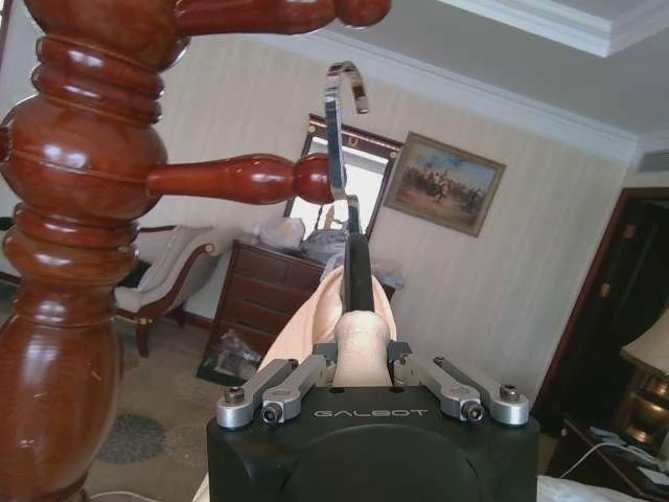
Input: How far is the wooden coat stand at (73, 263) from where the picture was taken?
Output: 0.24m
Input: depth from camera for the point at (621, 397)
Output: 3.11m
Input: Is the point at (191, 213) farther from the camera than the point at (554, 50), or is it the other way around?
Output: The point at (191, 213)
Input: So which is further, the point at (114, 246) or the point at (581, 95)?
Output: The point at (581, 95)
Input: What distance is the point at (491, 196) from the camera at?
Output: 3.29m
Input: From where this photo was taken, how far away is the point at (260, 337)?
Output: 2.95m
